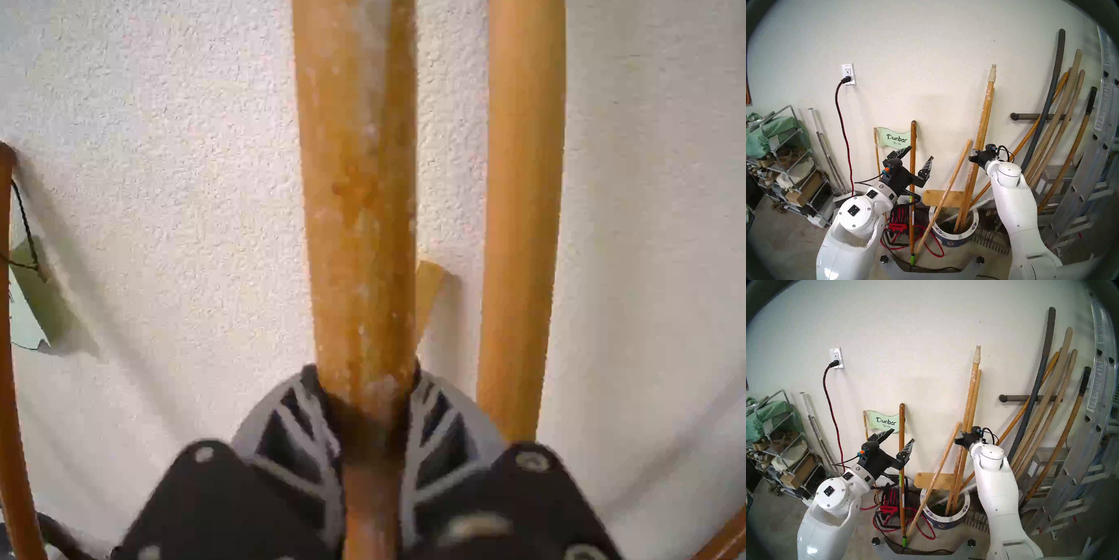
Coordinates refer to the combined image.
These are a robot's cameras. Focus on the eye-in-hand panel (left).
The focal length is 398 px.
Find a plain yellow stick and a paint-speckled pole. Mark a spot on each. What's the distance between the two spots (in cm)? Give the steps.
Plain yellow stick: pixel (522, 155), depth ≈ 15.0 cm
Paint-speckled pole: pixel (352, 155), depth ≈ 7.8 cm
Difference in the image plane ≈ 6.7 cm
Depth difference = 15.0 − 7.8 = 7.2 cm
Distance = √(difference in the image plane² + depth difference²) = √(6.7² + 7.2²) = 9.8 cm
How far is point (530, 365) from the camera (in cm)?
17.3
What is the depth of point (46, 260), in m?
0.34
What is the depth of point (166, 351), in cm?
35.3
